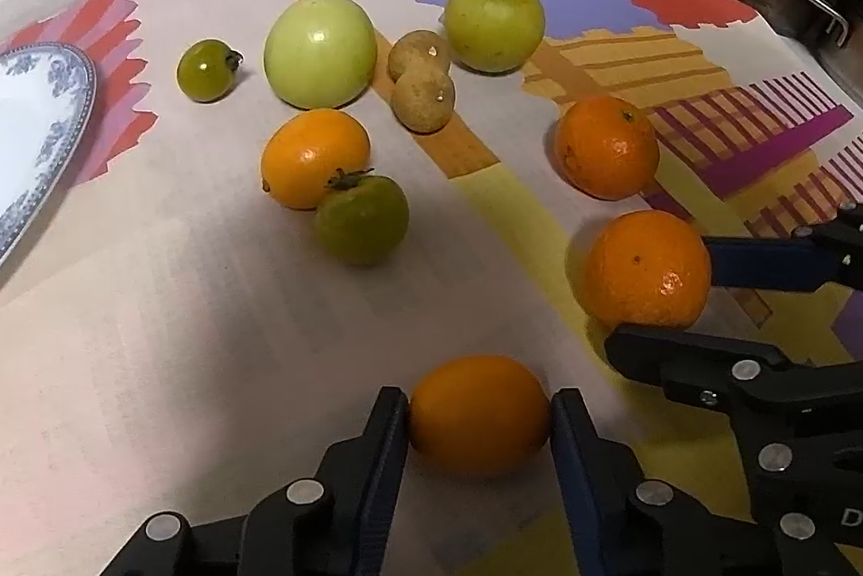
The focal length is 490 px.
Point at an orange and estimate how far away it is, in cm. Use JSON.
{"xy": [477, 414], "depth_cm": 10.8}
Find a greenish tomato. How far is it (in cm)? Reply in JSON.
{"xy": [208, 67], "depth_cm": 17.0}
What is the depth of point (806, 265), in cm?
13.4
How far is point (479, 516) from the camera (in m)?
0.119
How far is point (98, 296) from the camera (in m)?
0.128
